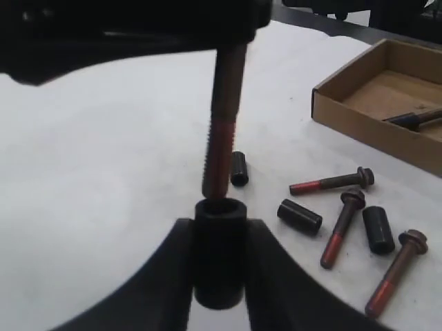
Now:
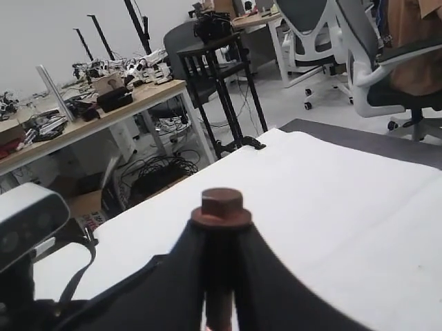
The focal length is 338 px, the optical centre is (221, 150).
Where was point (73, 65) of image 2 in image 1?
out of view
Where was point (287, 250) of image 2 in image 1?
[184, 91]
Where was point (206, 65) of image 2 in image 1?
out of view
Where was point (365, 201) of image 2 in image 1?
[259, 56]
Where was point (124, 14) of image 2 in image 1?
out of view
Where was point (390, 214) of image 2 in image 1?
[278, 65]
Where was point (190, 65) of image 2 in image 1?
out of view
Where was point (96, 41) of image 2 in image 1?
out of view
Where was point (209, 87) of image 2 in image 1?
out of view
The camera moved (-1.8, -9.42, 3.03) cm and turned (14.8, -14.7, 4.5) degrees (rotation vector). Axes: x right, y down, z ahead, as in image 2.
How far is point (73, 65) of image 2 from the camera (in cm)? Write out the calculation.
Match in image 1: out of view, so can't triangulate
Estimated depth ≈ 379.3 cm
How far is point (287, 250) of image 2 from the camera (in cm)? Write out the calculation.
Match in image 1: (184, 91)
Lens distortion: small
Corrected for the turn = (184, 91) rotated by (-14.8, 14.7, -4.5) degrees = (271, 179)
Disparity in y = 179 - 250 = -71 px
Pixels from centre = 179 - 150 = 29 px
Depth = (focal length × move down - pixels from centre × move ahead) / disparity = (338 × (-9.42) - 29 × 3.03) / (-71) = (-3183.96 - 87.87) / (-71) = -3271.83 / (-71) = 46.1 cm
